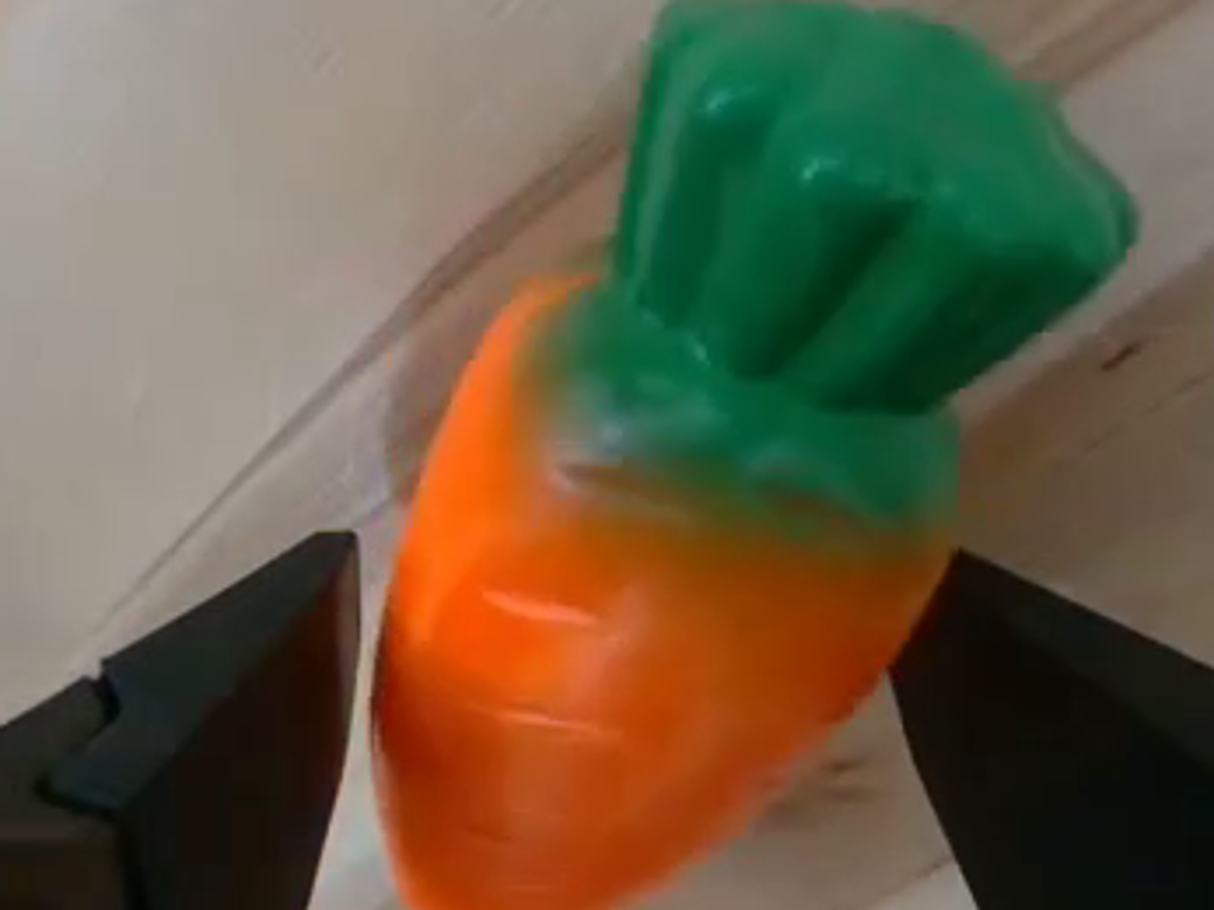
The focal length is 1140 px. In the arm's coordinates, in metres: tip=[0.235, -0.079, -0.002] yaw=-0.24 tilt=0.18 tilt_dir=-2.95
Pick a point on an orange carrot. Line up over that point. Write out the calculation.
Orange carrot: at (652, 621)
Where the gripper would land: (625, 583)
Gap right in the image: about 0.003 m
Gap up in the image: about 0.011 m, ignoring height (the point only appears below the landing spot because of the viewpoint)
Image right, in the arm's axes = (cos(yaw), sin(yaw)) = (cos(-0.24), sin(-0.24)) = (0.971, -0.238)
Image up, in the arm's axes = (-sin(yaw), cos(yaw)) = (0.238, 0.971)
Move = gap right * image right + gap up * image up = 0.003 * (0.971, -0.238) + 0.011 * (0.238, 0.971) = (0.006, 0.010) m
Goal = tip + move = (0.235, -0.079) + (0.006, 0.010) = (0.241, -0.069) m
Length of the move = sqrt(0.006^2 + 0.010^2) = 0.012 m
Lined up before the move (within 0.02 m)? 0.012 < 0.02, so yes
